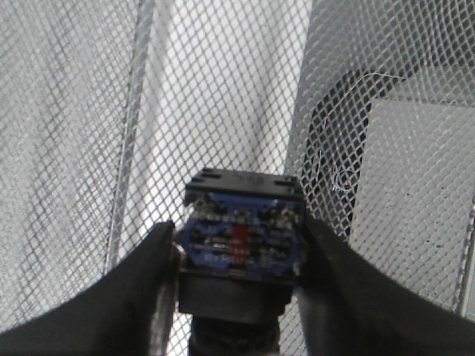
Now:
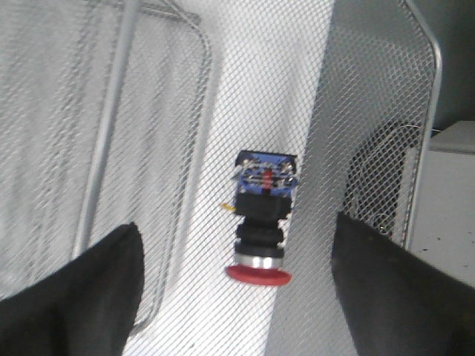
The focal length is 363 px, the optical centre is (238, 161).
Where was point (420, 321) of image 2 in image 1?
on the gripper
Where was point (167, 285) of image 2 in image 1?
hidden
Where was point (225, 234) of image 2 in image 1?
hidden
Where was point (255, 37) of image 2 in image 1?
out of view
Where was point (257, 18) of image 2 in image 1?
out of view
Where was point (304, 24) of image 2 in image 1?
out of view
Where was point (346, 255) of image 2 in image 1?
on the gripper
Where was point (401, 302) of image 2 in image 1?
on the gripper
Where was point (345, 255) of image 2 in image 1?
on the gripper
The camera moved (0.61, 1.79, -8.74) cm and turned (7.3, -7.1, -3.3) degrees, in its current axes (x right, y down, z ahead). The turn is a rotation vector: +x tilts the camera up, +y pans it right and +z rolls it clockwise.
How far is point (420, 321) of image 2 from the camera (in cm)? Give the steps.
Same point in image 1: it moves with the camera, so can't triangulate
Estimated depth ≈ 7.0 cm
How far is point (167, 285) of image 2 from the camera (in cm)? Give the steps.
Same point in image 1: hidden, so can't triangulate
Estimated depth ≈ 32.3 cm
